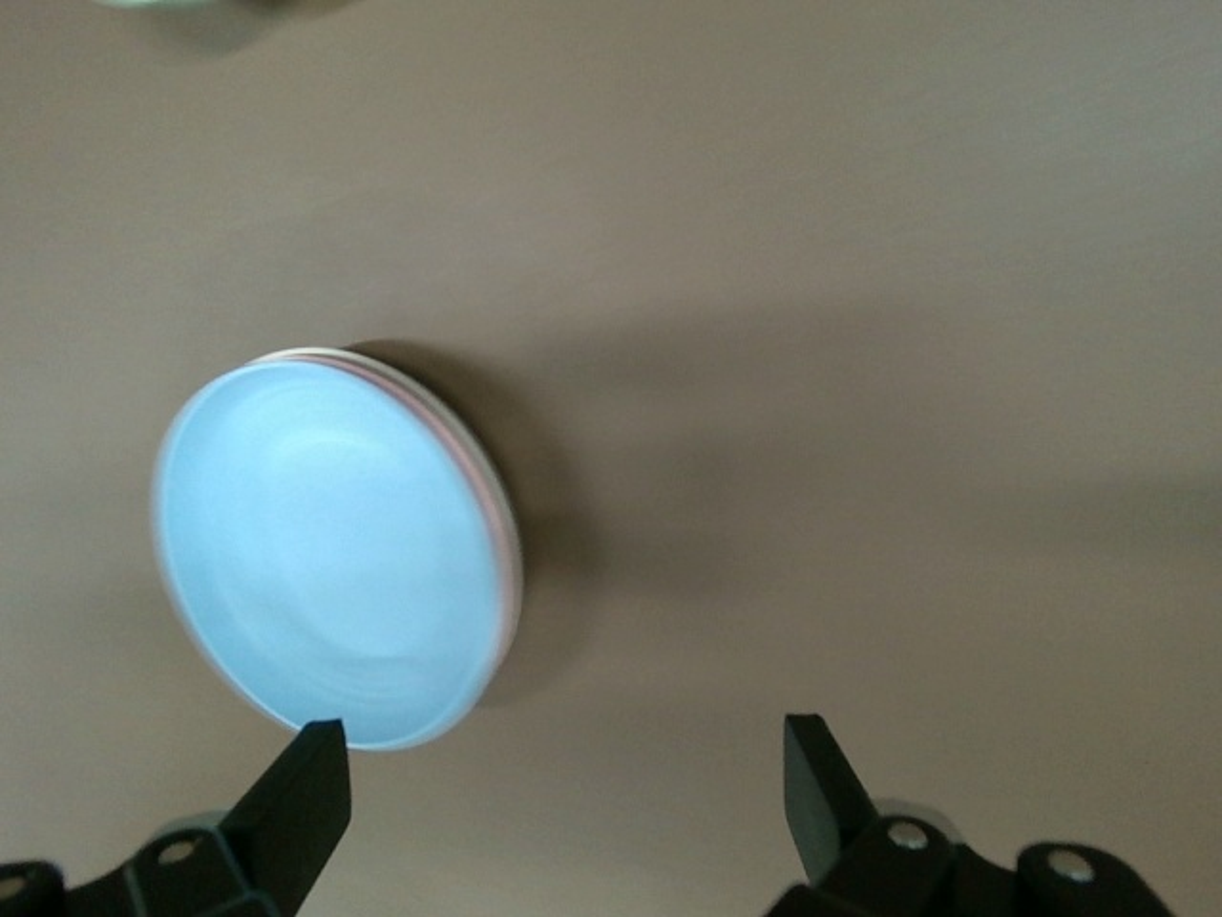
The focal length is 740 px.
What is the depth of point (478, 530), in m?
0.334
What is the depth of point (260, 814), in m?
0.114
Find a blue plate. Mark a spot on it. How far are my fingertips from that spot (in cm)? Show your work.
Where the fingertips would meet: pixel (567, 730), depth ≈ 16.4 cm
Blue plate: pixel (337, 545), depth ≈ 36.7 cm
Ahead = object depth - fingertip depth = 36.7 - 16.4 = 20.3 cm
Right of the fingertips ≈ -12.8 cm
Down from the fingertips ≈ -1.8 cm
Distance = sqrt(ahead^2 + right^2 + down^2) = sqrt(20.3^2 + (-12.8)^2 + (-1.8)^2) = 24.1 cm
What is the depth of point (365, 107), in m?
0.331
